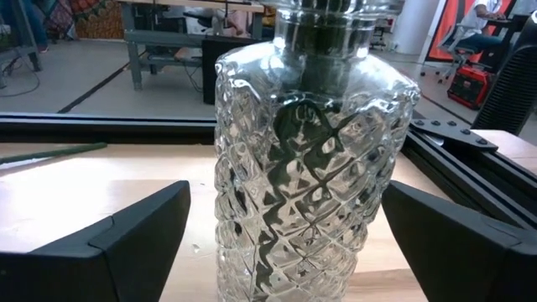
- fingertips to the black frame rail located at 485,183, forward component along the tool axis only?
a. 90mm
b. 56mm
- a
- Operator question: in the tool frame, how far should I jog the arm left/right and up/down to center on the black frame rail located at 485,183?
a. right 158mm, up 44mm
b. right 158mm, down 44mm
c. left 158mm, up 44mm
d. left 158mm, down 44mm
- b
